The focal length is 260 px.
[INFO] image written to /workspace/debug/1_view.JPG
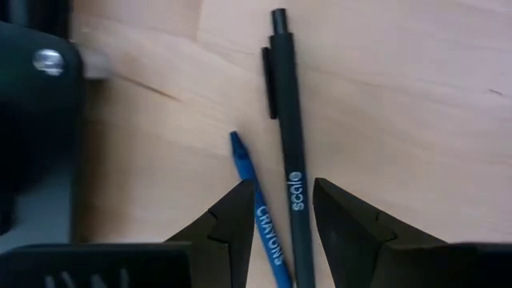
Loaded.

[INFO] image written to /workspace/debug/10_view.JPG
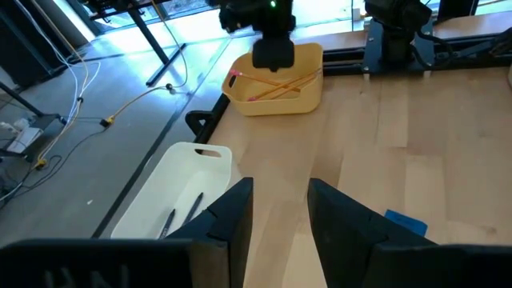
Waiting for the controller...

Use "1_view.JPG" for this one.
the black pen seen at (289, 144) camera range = 113 millimetres
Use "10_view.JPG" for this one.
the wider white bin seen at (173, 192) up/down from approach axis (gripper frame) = Down: 190 millimetres
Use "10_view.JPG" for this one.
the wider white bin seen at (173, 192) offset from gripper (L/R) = Left: 170 millimetres
